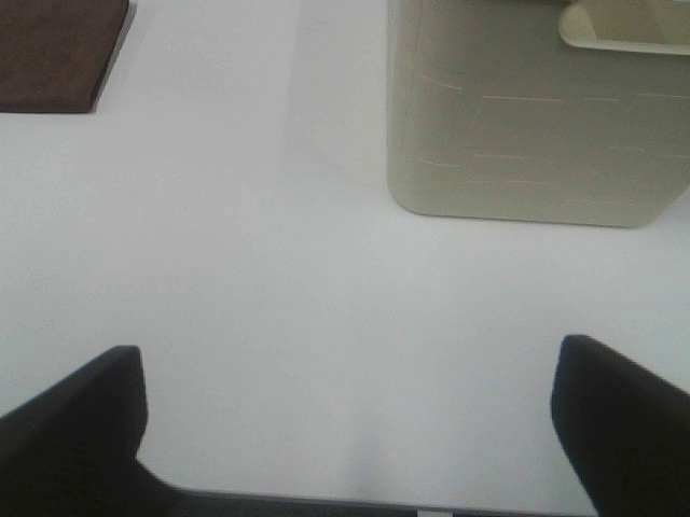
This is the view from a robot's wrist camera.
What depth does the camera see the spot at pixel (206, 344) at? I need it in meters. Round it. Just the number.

0.36

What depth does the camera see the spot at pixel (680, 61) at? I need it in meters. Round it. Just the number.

0.27

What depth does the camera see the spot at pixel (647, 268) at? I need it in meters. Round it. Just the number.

0.41

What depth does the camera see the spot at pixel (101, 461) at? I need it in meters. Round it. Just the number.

0.10

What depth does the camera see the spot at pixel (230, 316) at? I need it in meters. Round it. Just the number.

0.37

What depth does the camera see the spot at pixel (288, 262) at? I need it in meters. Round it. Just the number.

0.40

